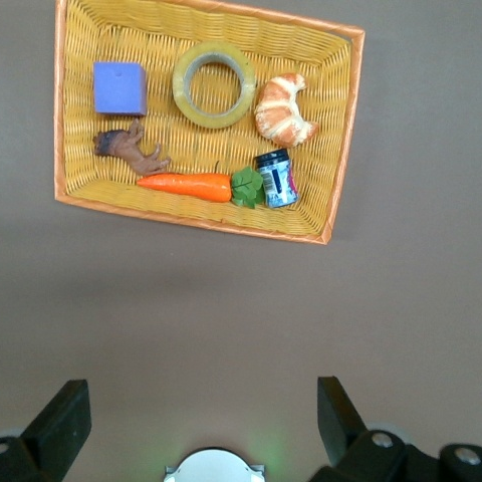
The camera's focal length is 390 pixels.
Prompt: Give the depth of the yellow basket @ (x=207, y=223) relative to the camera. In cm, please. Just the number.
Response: 54.3

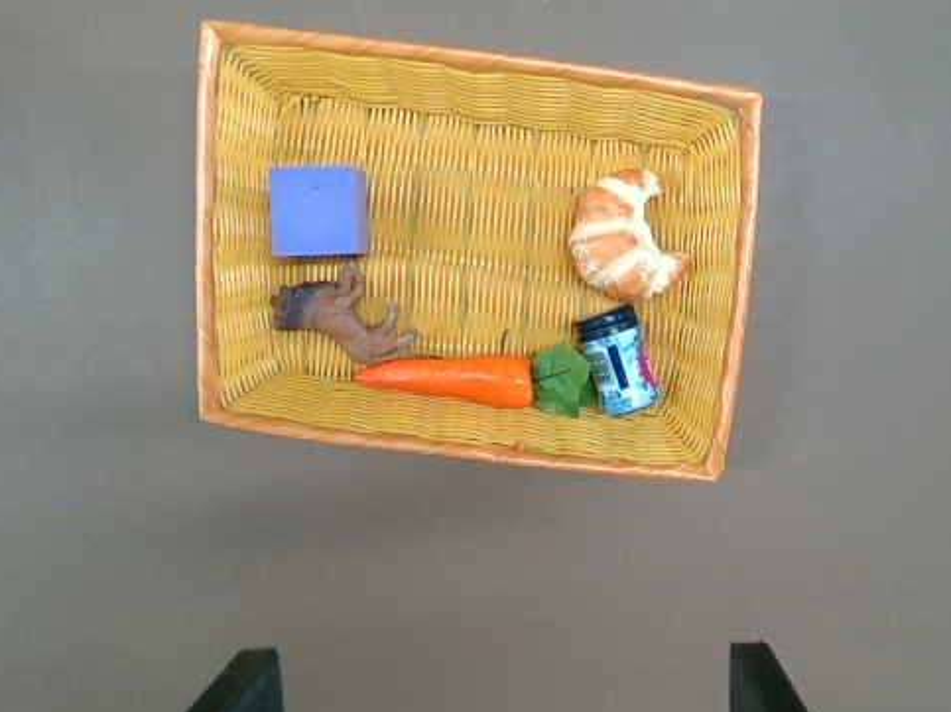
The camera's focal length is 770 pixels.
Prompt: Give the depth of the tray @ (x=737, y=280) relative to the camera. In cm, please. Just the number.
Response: 55.9

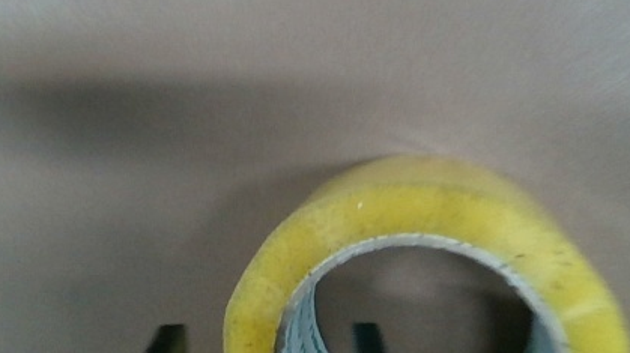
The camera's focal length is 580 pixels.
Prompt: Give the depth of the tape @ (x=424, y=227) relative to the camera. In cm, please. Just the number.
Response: 15.5

